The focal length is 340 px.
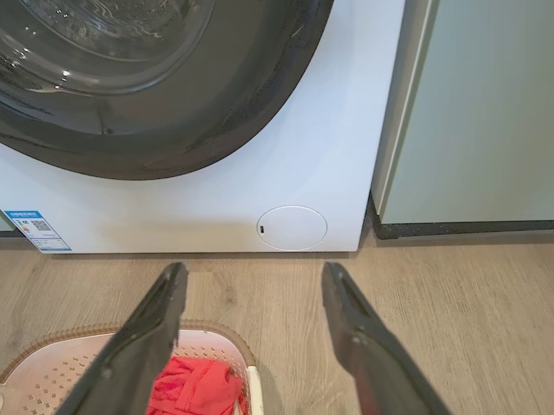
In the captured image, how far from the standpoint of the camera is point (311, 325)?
0.530 m

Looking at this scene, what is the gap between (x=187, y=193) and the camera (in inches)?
19.34

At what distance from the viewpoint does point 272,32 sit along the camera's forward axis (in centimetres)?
29.9

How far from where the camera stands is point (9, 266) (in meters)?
0.642

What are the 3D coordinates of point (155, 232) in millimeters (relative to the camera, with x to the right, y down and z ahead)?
(-212, 43, 563)

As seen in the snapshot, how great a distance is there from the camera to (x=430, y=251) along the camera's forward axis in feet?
2.049

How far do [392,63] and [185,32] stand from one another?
0.216 m

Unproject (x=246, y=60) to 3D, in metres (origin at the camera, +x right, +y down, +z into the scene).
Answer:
(-0.030, -0.140, 0.319)

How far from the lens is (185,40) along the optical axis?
339 mm

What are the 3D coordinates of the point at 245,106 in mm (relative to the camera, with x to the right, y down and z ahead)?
(-34, -105, 349)

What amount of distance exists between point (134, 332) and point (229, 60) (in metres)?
0.301

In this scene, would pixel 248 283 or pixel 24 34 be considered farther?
pixel 248 283

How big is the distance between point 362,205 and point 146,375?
46.8 centimetres

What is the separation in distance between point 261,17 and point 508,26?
0.255 meters

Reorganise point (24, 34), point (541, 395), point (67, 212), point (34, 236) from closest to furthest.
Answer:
point (24, 34)
point (541, 395)
point (67, 212)
point (34, 236)

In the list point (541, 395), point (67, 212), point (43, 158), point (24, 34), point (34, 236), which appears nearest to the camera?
point (24, 34)

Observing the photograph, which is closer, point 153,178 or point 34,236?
point 153,178

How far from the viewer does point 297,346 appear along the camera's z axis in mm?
507

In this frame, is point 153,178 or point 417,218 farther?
point 417,218

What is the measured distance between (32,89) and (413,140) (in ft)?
1.541

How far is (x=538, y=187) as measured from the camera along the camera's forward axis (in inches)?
20.04

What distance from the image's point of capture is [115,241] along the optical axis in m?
0.584

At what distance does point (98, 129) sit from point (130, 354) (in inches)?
15.20
